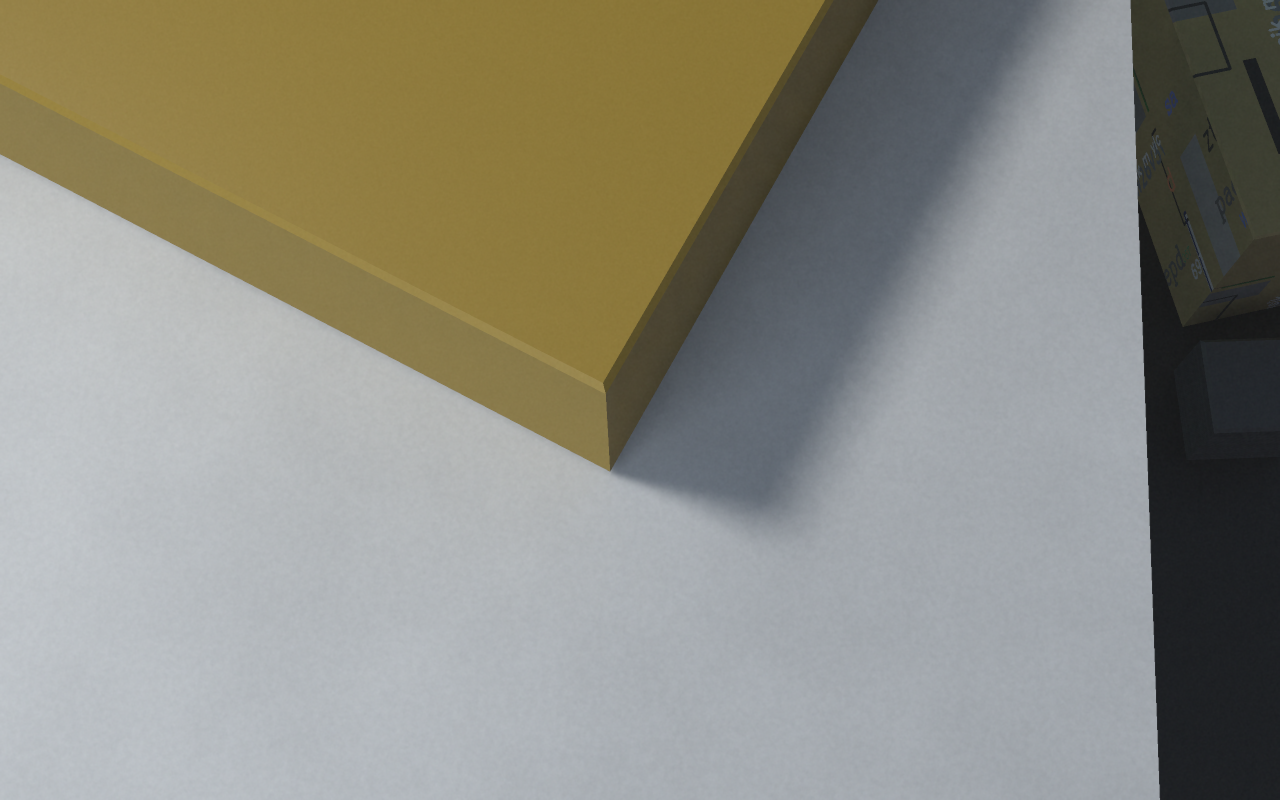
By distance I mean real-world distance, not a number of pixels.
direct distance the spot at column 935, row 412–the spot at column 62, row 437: 11.6 centimeters
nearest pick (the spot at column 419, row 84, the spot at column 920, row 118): the spot at column 419, row 84
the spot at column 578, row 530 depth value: 22.6 centimeters
